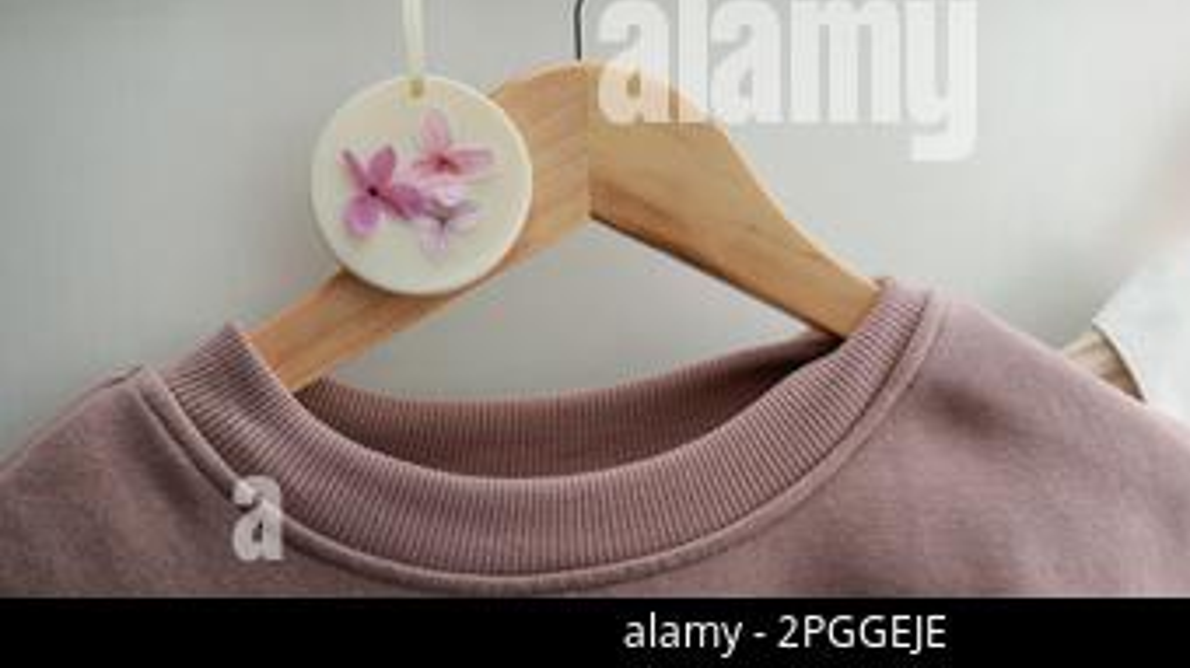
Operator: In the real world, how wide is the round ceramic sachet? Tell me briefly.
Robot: The round ceramic sachet: about 65 millimeters.
